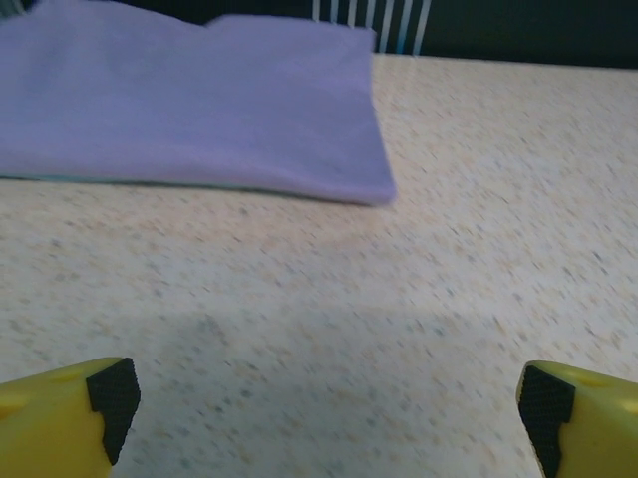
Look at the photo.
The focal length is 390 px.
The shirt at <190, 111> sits 24 centimetres from the camera.
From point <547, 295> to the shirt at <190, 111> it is 23 centimetres.
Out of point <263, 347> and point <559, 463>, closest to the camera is point <559, 463>.
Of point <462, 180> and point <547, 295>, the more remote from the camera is point <462, 180>.
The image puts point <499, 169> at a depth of 28 centimetres.
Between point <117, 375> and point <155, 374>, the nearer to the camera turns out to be point <117, 375>.
